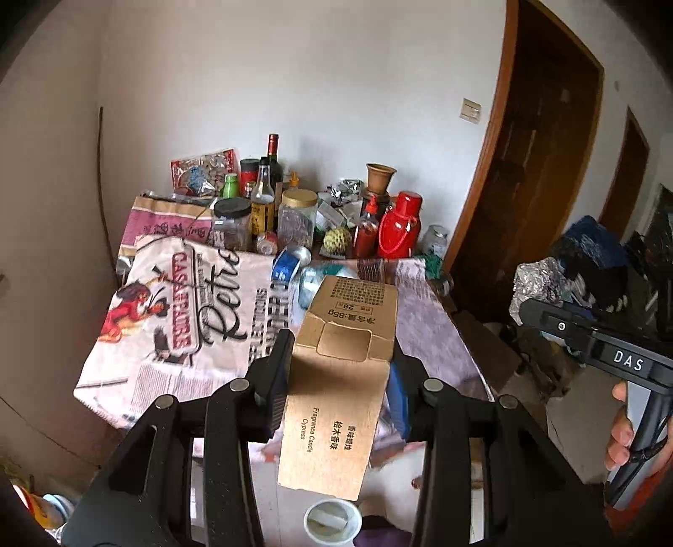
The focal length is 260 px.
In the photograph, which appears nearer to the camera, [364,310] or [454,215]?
[364,310]

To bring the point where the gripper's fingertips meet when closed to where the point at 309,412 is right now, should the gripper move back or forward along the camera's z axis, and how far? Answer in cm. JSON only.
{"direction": "back", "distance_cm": 3.7}

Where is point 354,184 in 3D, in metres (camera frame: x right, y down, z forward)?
(0.061, -0.305, 0.876)

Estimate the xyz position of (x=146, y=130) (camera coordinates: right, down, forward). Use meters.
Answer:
(-0.677, -0.501, 0.628)

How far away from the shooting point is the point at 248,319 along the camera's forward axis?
47.2 cm

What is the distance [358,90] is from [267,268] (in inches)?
25.02

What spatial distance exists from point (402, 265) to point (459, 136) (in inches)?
23.66

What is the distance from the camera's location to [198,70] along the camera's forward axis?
1.830 ft

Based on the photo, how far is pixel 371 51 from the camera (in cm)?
61.0

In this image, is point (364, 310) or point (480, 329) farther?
point (480, 329)

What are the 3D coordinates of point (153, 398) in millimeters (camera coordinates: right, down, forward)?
(-292, 202, 296)

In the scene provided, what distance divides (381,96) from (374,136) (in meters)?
0.15

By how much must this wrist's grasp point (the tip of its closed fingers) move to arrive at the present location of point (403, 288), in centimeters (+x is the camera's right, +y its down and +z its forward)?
(16.4, 0.7, 49.6)

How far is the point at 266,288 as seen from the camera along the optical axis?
551mm

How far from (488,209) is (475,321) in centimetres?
113.4

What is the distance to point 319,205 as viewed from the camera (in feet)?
2.45

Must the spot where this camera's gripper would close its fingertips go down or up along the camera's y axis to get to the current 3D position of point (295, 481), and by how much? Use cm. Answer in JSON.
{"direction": "down", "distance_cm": 6.6}

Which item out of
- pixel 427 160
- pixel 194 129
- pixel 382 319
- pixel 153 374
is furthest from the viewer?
pixel 427 160

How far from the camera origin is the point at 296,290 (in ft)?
1.85

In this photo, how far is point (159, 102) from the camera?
584mm

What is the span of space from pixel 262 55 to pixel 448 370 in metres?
0.98

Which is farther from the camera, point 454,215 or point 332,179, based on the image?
point 454,215

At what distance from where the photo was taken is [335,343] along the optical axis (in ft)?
0.32

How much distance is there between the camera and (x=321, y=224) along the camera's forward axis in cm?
73.3

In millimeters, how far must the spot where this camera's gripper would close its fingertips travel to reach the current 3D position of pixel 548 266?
162

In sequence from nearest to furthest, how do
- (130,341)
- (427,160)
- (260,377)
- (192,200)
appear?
(260,377), (130,341), (192,200), (427,160)

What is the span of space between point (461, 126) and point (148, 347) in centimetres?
114.8
